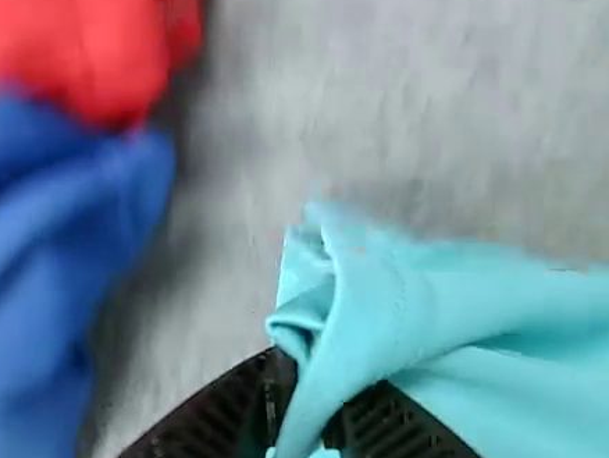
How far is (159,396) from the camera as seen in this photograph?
244 mm

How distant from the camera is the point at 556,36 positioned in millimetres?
242

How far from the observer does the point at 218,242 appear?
0.806ft

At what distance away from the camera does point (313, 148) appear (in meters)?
0.246

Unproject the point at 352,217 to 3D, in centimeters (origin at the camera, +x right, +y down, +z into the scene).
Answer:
(1.8, -0.4, 24.1)

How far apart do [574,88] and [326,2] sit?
0.100 meters

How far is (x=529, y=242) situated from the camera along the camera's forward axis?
24.4 centimetres

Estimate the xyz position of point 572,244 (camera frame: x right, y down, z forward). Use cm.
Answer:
(10.4, 0.6, 24.3)

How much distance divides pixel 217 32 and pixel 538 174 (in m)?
0.135

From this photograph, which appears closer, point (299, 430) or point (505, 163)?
point (299, 430)

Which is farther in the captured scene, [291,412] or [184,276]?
[184,276]

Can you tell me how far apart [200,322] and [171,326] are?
0.037ft

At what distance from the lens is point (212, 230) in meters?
0.246

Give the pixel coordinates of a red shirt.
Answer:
(38, 3)

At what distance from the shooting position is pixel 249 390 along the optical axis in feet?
0.378

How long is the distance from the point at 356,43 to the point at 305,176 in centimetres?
5.4

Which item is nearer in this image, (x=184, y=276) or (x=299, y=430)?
(x=299, y=430)

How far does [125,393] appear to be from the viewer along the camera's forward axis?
244mm
